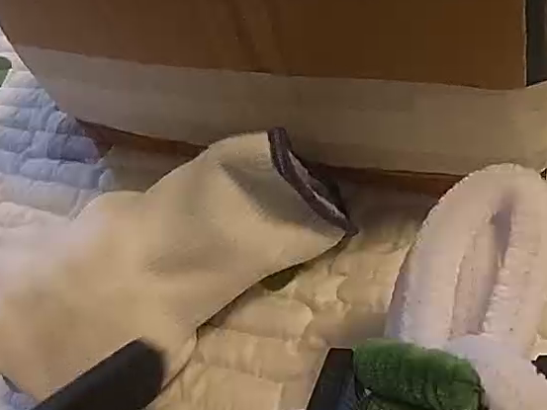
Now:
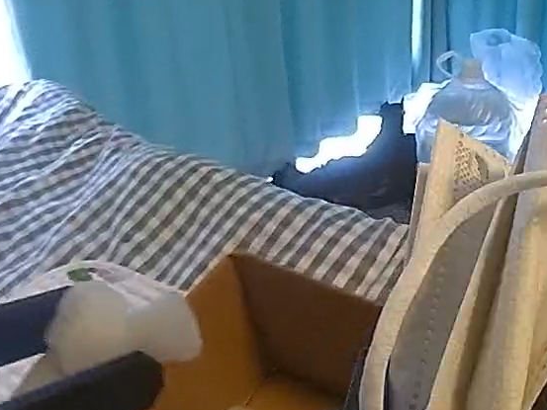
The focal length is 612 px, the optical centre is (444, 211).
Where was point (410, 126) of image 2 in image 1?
out of view
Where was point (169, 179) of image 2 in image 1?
out of view
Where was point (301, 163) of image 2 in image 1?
out of view
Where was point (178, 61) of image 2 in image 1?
out of view
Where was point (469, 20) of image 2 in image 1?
out of view
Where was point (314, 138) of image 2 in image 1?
out of view
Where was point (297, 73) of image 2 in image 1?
out of view
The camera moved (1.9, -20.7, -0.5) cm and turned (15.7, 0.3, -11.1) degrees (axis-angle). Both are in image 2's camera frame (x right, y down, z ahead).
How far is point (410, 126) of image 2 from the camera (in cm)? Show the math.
Match in image 1: out of view, so can't triangulate
Depth by eye ≈ 201.5 cm
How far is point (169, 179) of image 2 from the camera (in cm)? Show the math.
Match in image 1: out of view, so can't triangulate
Depth by eye ≈ 54.9 cm
